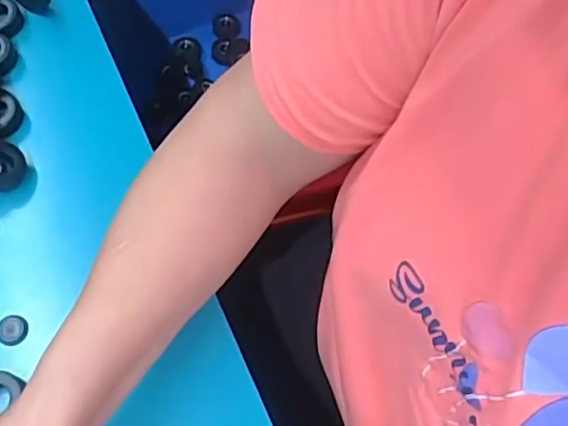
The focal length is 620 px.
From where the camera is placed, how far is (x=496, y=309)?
10.47 inches

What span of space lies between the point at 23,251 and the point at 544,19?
14.91 inches

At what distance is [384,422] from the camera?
0.422 metres

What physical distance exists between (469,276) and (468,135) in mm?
61

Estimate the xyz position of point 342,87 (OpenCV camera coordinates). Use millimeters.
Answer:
(28, -61, 308)

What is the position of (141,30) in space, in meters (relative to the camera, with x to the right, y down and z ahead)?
(-0.203, -0.259, 0.878)

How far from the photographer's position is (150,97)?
831 mm

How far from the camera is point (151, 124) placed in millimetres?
826

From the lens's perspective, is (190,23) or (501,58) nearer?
(501,58)

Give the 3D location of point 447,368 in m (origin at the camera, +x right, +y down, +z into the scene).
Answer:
(0.081, 0.077, 0.315)

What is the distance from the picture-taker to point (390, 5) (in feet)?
0.932

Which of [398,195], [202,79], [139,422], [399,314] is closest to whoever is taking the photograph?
[398,195]

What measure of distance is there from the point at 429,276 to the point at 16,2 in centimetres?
46.7

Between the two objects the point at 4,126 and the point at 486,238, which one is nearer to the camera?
the point at 486,238

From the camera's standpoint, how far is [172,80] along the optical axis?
2.829 feet

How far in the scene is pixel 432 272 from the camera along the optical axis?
0.961 feet

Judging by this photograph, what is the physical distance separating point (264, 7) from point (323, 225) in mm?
214

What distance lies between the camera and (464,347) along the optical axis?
29.3 centimetres

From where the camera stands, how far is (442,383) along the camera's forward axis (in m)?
0.324

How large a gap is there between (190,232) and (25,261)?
0.181 meters

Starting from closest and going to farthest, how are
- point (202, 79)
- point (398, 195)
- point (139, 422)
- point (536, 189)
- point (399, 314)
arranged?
point (536, 189), point (398, 195), point (399, 314), point (139, 422), point (202, 79)

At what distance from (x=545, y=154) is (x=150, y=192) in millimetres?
201
